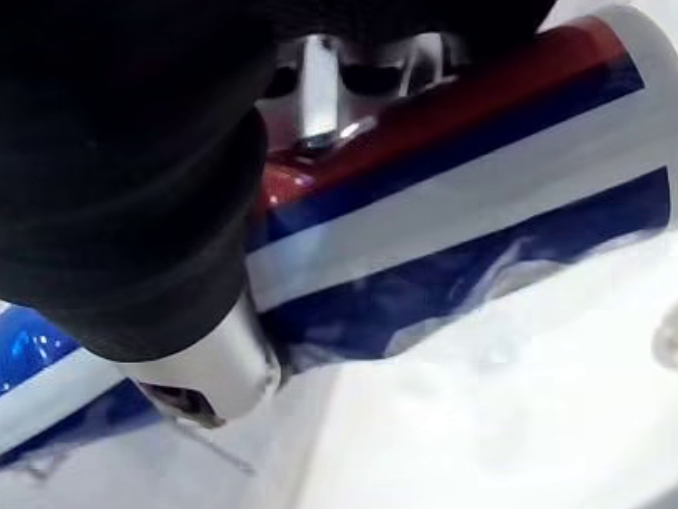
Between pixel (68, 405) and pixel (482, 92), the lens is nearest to pixel (482, 92).
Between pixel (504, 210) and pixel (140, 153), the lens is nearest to pixel (140, 153).
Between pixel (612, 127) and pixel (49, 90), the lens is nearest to pixel (49, 90).
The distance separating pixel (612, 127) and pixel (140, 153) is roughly 6.7 cm.
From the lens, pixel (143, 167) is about 5.3 cm away.
